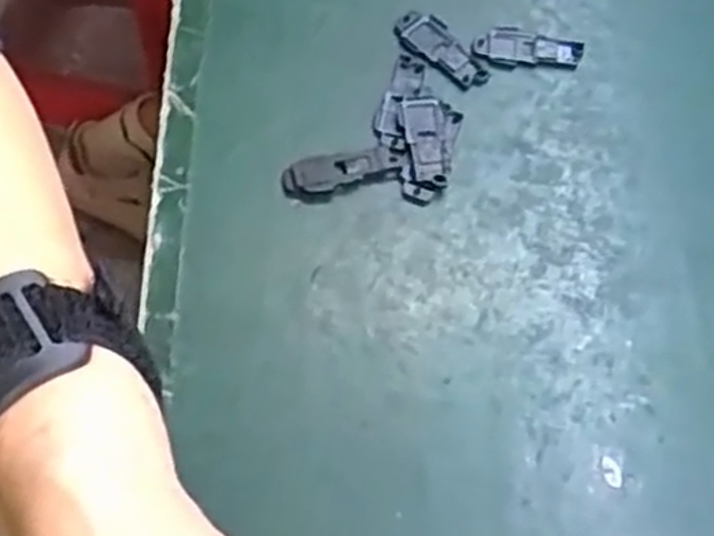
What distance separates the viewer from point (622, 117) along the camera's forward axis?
362 millimetres

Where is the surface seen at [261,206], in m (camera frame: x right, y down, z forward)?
(-0.033, -0.021, 0.334)

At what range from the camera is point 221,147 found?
343 millimetres

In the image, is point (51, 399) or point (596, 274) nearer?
point (51, 399)

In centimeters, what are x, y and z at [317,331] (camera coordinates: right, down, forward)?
(-1.3, 2.0, 32.3)

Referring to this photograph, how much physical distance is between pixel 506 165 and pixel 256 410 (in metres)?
0.12

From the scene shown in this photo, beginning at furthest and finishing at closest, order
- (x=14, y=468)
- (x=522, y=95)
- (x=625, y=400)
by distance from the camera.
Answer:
(x=522, y=95) > (x=625, y=400) > (x=14, y=468)

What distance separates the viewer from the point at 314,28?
0.37 m

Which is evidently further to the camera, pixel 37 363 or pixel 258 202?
pixel 258 202

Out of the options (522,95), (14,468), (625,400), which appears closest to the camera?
(14,468)

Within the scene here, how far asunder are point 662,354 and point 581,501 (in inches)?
2.19

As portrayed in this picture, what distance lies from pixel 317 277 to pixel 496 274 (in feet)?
0.20

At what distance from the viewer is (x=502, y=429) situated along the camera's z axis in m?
0.31

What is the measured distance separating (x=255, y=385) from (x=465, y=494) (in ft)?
0.24

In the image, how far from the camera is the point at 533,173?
1.146 ft

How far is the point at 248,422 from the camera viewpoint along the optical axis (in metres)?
0.31

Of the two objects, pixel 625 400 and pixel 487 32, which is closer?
pixel 625 400

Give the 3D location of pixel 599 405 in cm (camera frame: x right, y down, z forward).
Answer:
(7.6, 4.2, 31.8)

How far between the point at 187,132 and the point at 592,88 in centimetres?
15.1

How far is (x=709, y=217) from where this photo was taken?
344mm

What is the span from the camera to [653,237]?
34.0 cm

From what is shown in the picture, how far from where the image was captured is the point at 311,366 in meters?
0.32

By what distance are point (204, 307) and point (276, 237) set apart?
3.4 centimetres
